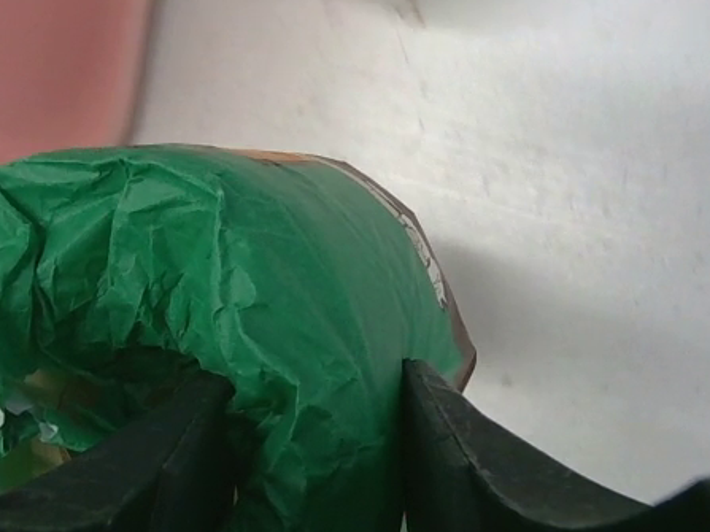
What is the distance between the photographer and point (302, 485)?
4.12 inches

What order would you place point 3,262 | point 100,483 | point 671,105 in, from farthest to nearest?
point 671,105
point 3,262
point 100,483

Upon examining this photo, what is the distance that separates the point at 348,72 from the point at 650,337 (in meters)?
0.19

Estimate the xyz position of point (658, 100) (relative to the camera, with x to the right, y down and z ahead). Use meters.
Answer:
(0.134, -0.073, 0.310)

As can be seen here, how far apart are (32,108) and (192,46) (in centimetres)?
9.9

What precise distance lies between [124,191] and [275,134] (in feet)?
0.86

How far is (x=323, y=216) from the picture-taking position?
131mm

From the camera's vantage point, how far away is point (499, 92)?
333 millimetres

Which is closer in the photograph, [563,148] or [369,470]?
[369,470]

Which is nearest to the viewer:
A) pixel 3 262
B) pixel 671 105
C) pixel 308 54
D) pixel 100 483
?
pixel 100 483

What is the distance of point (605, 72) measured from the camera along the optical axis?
318mm

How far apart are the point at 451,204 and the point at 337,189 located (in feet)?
0.64

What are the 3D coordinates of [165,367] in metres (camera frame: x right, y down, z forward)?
(-0.034, 0.018, 0.122)

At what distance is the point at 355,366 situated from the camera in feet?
0.37

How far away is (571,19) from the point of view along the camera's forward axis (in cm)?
32.3

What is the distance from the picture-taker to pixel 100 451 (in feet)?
0.29

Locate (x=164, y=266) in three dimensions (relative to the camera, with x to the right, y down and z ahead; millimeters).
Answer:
(-32, 0, 115)

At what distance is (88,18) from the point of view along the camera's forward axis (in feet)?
1.24

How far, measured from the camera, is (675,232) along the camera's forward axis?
307 mm

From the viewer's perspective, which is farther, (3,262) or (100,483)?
(3,262)

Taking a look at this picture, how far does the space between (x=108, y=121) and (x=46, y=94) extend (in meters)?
0.04
